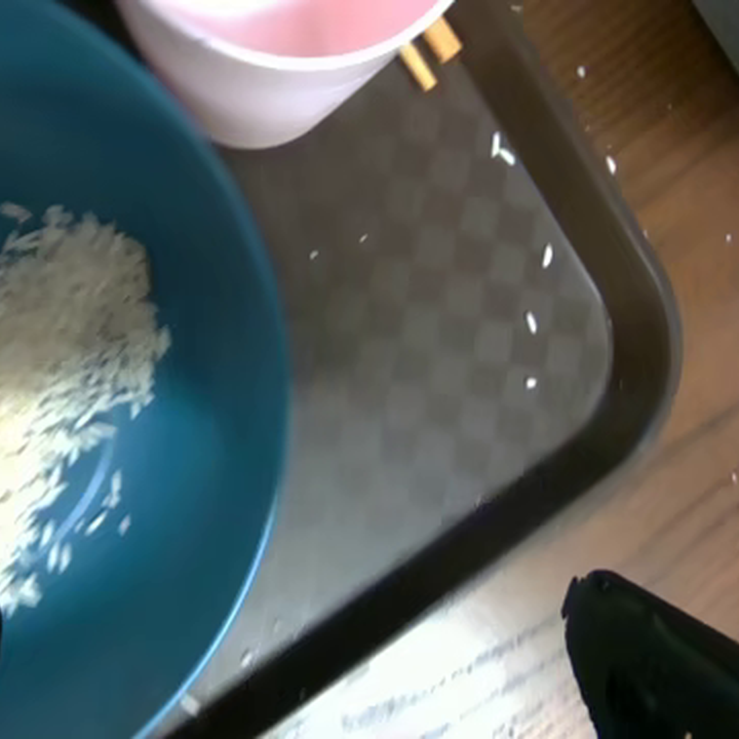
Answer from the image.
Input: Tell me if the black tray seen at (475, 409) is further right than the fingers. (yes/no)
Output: yes
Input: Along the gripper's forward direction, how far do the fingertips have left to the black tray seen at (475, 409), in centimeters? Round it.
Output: 11 cm
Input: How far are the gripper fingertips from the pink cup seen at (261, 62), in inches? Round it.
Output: 4 in
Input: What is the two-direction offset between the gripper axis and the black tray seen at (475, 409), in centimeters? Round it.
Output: right: 6 cm; down: 3 cm
